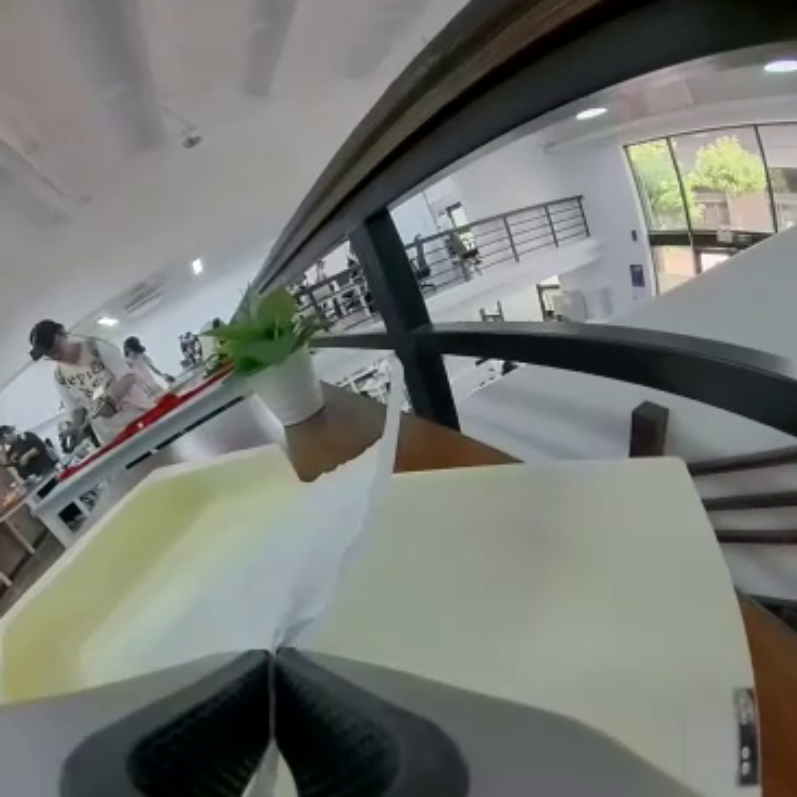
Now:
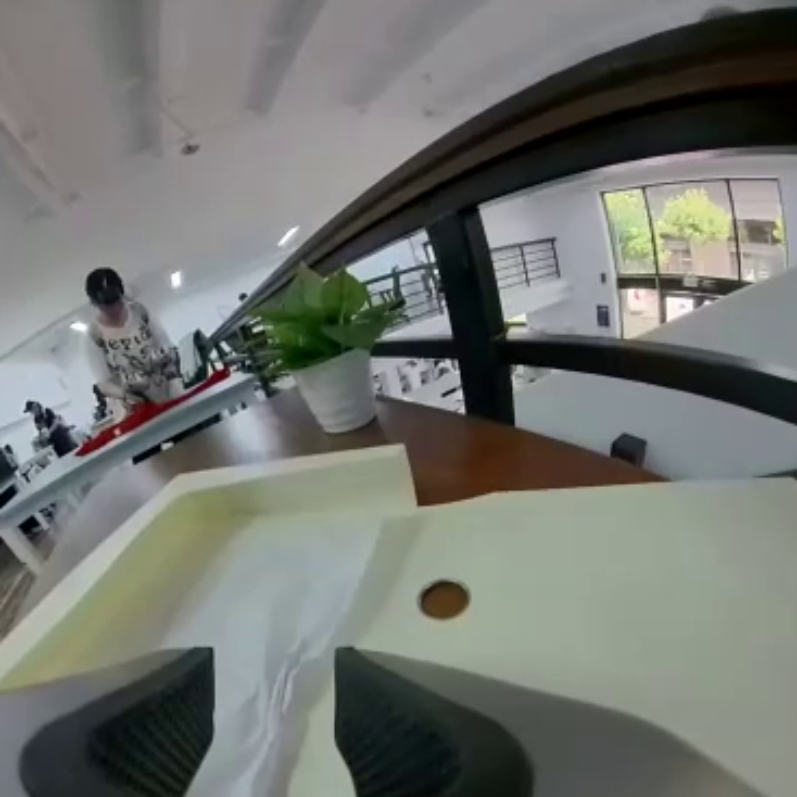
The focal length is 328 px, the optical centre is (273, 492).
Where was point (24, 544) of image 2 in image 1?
[66, 531]
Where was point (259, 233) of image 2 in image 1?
[270, 215]
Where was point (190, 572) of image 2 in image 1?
[154, 541]
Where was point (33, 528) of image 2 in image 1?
[75, 516]
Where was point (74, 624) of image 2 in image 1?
[72, 574]
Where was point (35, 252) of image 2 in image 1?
[56, 256]
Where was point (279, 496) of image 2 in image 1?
[211, 484]
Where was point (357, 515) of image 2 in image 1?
[263, 497]
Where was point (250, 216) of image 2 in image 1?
[262, 198]
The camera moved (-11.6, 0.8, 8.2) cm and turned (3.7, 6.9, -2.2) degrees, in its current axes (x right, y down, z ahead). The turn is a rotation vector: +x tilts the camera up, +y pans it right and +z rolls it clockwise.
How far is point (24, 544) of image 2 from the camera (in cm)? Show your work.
Match in image 1: (66, 531)
Lens distortion: too large to triangulate
Estimated depth ≈ 113.0 cm
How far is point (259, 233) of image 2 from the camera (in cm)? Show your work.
Match in image 1: (270, 215)
Lens distortion: too large to triangulate
Estimated depth ≈ 327.6 cm
